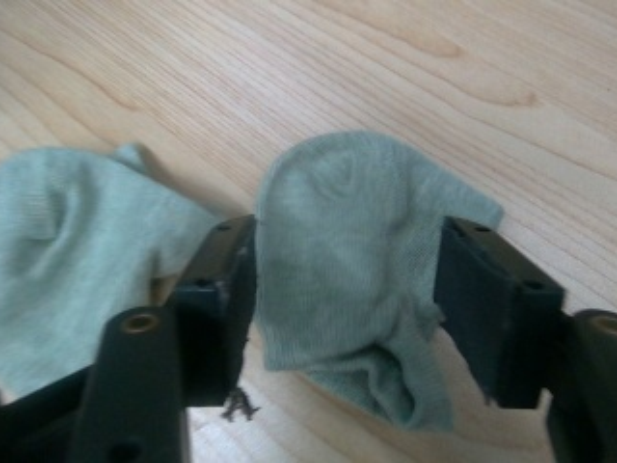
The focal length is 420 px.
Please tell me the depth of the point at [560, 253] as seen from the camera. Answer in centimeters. 14.5cm
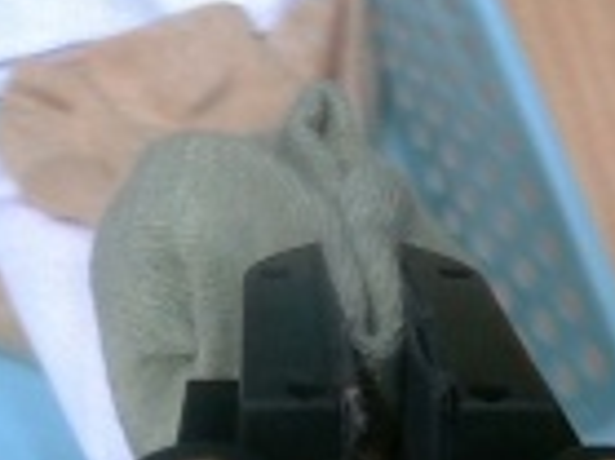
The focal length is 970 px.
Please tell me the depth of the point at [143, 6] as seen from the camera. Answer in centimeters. 32.8cm
